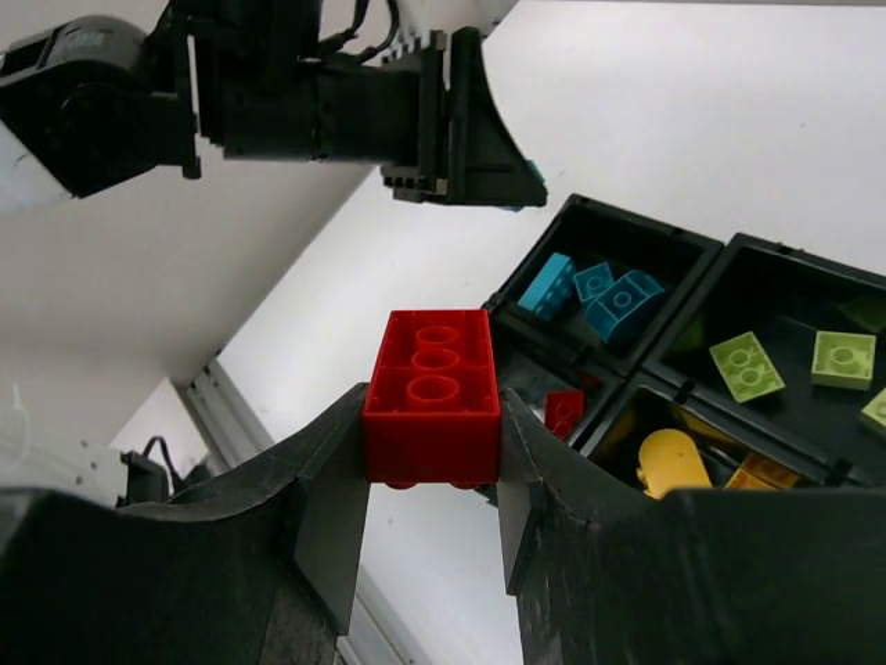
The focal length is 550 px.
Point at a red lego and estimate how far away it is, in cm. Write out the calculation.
Position in the image: (432, 409)
Endpoints: (366, 399), (497, 399)
Size in the image = 497 − 366 = 131 px
True size ≈ 3.1 cm
Distance = focal length × true size ÷ size in the image = 550 × 3.1 ÷ 131 = 13.0 cm
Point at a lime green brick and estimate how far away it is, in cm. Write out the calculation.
Position in the image: (749, 373)
Endpoints: (731, 339), (761, 395)
Size in the image = √((761 − 731)² + (395 − 339)²) = 64 px
True size ≈ 4.5 cm
Distance = focal length × true size ÷ size in the image = 550 × 4.5 ÷ 64 = 38.7 cm
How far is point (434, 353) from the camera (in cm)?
15.0
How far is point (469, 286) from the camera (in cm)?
58.3
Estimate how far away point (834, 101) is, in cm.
47.3
